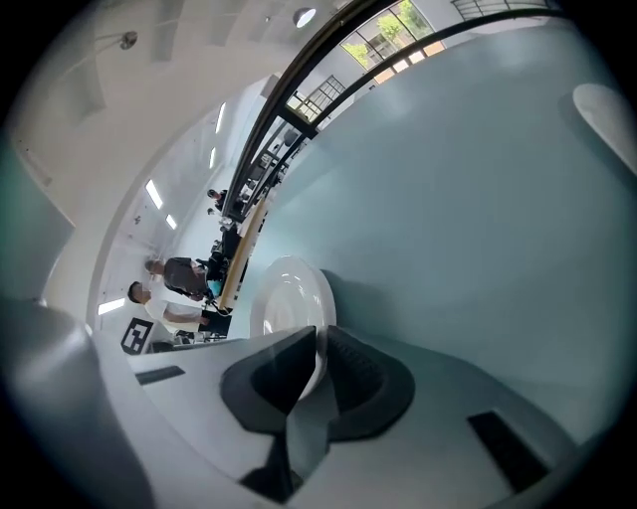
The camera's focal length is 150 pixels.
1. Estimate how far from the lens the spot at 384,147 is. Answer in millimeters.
Around 177 mm
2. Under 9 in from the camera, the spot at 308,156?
No
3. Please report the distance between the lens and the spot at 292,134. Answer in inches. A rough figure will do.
Around 110 in
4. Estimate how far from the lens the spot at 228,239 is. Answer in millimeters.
Around 1002 mm
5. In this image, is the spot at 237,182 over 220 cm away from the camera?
No
